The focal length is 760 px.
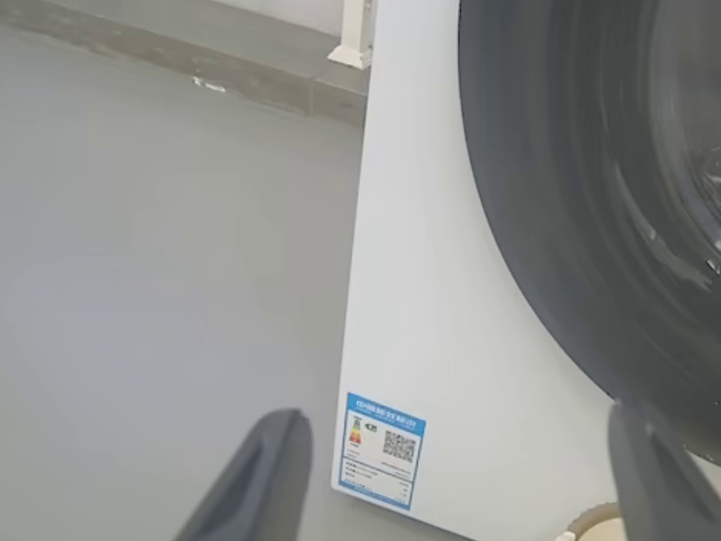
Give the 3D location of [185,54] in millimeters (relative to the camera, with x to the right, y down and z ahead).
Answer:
(-281, -353, 1290)

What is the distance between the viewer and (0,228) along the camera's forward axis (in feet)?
3.13

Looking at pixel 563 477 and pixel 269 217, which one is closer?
pixel 563 477

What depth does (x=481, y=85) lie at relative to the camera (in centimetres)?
38.3

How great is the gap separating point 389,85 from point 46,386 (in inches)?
18.98

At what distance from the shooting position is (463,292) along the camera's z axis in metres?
0.49

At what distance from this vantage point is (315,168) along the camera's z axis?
112.3 cm

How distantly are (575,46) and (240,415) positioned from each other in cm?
48.4

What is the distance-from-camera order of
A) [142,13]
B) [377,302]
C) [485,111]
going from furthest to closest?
[142,13], [377,302], [485,111]

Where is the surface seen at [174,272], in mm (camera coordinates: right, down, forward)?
(-209, 5, 903)

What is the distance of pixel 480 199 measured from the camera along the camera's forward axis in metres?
0.41

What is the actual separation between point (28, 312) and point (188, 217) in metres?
0.24

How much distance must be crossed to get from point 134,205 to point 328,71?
38.9cm

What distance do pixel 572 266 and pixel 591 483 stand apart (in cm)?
20.1

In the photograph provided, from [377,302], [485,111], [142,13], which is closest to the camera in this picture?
[485,111]

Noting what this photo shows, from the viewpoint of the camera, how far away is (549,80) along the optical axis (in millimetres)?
376

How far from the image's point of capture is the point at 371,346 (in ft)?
1.79

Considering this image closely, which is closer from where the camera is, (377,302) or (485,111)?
(485,111)

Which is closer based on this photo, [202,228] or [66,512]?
[66,512]

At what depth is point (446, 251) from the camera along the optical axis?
477 mm

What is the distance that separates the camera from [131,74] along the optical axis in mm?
1317

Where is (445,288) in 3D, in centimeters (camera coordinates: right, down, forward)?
(5.7, 1.3, 49.1)

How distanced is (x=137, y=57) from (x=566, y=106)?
1107 millimetres
